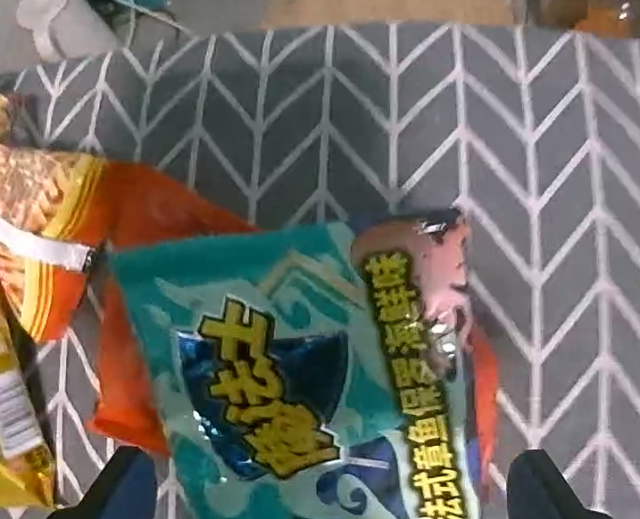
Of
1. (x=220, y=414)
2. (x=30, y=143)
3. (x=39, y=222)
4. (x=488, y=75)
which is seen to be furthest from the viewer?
(x=30, y=143)

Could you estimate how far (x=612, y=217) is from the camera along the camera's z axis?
0.196m

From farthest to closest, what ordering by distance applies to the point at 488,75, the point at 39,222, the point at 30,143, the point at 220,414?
1. the point at 30,143
2. the point at 488,75
3. the point at 39,222
4. the point at 220,414

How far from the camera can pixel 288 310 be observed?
0.480ft

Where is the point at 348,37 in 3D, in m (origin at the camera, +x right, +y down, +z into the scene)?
(0.012, -0.098, 0.228)

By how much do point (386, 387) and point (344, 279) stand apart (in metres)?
0.031

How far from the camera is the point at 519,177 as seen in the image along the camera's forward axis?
20.5 cm

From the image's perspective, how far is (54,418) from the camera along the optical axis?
0.688ft

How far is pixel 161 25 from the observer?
1.080 metres

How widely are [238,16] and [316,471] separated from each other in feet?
3.615

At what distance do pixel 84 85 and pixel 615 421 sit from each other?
0.276m

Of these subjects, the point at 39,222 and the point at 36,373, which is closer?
the point at 39,222

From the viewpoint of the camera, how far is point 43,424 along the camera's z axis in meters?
0.210

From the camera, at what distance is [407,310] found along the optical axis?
0.476 ft

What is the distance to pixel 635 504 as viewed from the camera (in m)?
0.170

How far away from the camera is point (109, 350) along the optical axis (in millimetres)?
194

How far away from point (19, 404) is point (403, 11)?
1.046m

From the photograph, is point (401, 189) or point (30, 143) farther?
point (30, 143)

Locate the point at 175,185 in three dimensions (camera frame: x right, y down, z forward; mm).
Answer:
(-53, -28, 197)

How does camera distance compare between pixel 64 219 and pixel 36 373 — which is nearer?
pixel 64 219

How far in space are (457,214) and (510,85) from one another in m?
0.096

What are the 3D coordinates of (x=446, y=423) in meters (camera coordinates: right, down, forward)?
(0.036, 0.045, 0.147)

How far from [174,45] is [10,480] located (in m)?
0.202
